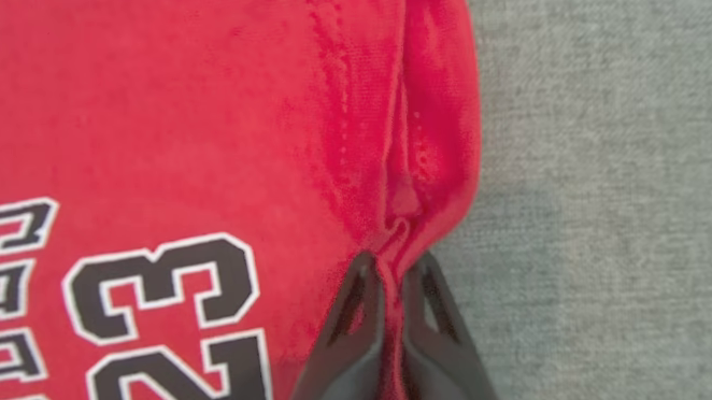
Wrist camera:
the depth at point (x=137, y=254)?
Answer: 3.8 in
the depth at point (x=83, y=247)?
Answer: 3.8 in
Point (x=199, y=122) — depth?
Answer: 3.9 in
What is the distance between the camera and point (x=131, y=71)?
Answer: 3.9 in
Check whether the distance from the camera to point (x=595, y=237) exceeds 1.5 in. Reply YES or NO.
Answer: YES
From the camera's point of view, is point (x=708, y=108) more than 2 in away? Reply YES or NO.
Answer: YES
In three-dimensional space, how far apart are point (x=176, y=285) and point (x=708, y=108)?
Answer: 4.1 in
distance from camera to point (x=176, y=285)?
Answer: 3.7 in
